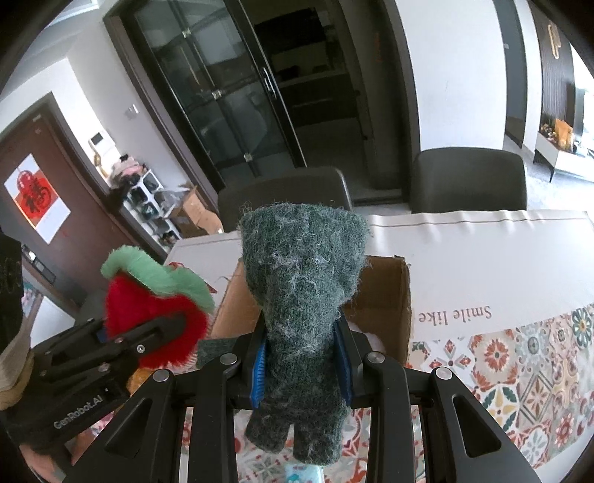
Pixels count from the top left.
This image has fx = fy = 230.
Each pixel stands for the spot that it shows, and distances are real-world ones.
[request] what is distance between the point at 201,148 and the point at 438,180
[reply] Estimated: 150.8 centimetres.
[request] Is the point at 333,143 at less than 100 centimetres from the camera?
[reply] No.
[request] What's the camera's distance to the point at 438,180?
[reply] Depth: 45.8 centimetres.
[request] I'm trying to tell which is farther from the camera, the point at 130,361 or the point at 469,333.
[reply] It's the point at 469,333.
